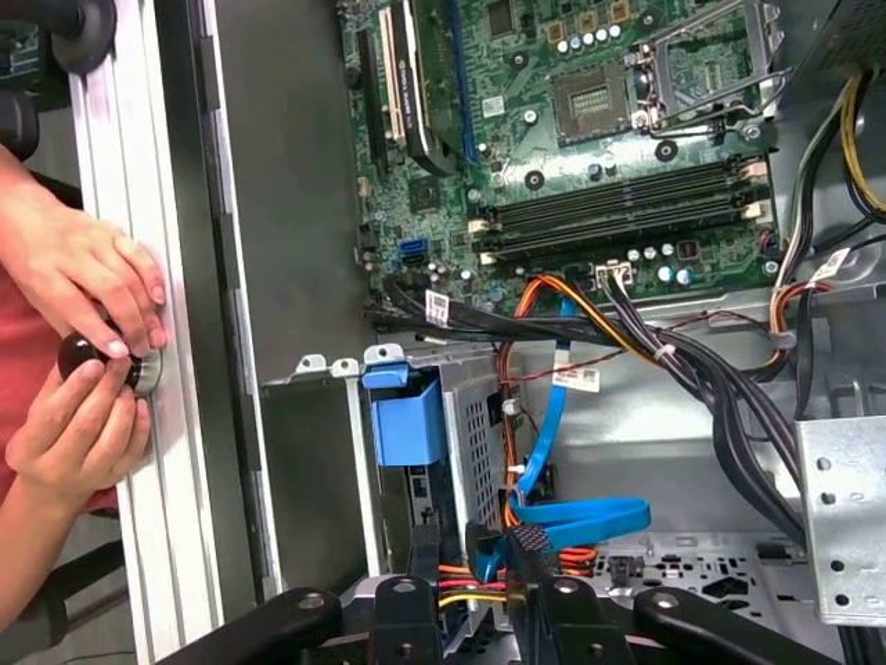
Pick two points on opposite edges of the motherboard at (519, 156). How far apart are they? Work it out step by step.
Real size ≈ 24.8 cm
Edge pixels: (356, 156), (767, 156)
Size in the image = 767 − 356 = 411 px
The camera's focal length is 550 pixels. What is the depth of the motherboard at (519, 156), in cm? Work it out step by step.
Depth = focal length × real size ÷ size in the image = 550 × 24.8 ÷ 411 = 33.2 cm
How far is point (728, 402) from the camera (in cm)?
23.0
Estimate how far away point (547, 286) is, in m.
0.302
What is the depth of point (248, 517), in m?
0.224
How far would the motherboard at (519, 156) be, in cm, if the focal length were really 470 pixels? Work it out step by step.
Depth = focal length × real size ÷ size in the image = 470 × 24.8 ÷ 411 = 28.4 cm
